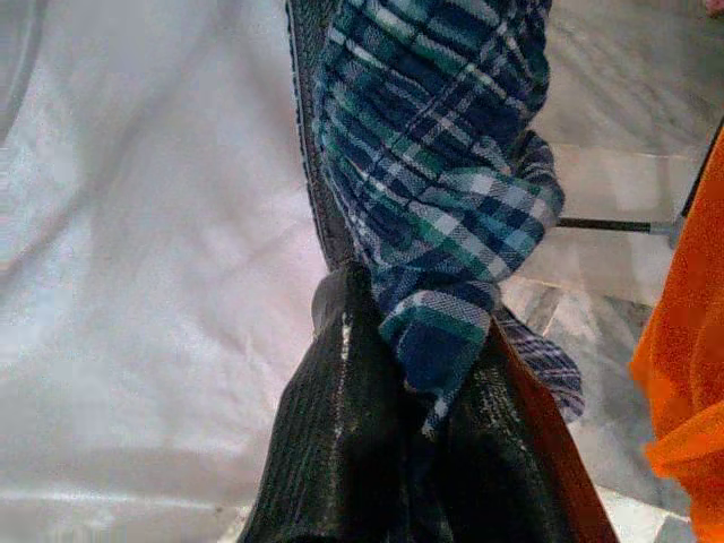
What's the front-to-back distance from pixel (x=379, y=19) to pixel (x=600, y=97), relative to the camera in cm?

83.4 centimeters

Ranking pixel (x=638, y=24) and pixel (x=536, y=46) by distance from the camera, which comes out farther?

pixel (x=638, y=24)

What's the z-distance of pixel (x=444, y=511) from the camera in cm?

6.3 centimeters

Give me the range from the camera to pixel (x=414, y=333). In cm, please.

6.2 centimeters

